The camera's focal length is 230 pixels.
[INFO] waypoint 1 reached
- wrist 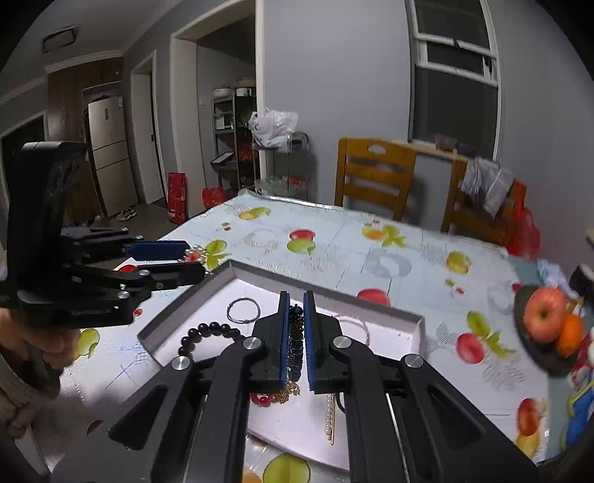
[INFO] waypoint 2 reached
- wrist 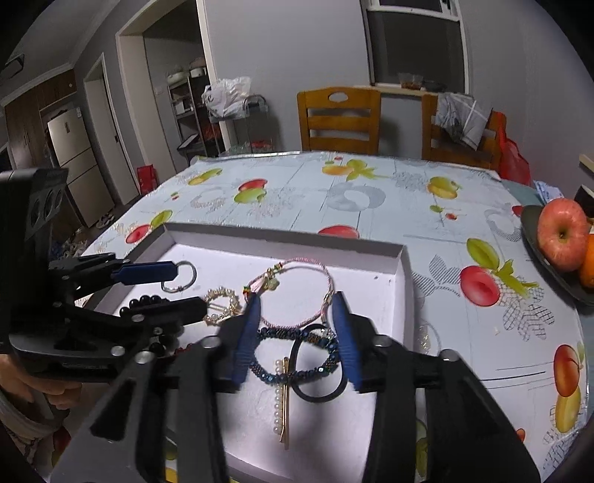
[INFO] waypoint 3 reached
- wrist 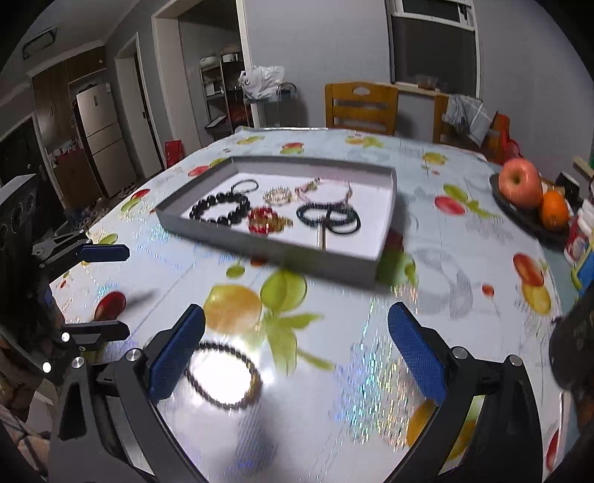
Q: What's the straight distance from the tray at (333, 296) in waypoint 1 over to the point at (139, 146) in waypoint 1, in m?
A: 3.45 meters.
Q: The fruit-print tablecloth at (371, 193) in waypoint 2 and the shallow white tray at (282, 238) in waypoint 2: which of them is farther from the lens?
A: The fruit-print tablecloth.
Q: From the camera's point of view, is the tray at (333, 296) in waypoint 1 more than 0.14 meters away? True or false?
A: True.
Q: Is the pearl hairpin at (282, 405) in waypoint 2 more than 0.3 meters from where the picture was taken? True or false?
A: False.
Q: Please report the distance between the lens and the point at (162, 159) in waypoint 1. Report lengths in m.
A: 2.21 meters.
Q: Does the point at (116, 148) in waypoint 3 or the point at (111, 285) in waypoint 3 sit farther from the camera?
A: The point at (116, 148) in waypoint 3.
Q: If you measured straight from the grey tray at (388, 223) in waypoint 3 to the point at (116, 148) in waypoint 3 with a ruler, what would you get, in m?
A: 3.72 meters.
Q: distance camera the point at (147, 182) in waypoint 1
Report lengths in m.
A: 2.78 meters.
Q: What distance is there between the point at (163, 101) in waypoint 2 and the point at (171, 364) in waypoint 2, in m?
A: 2.70 meters.
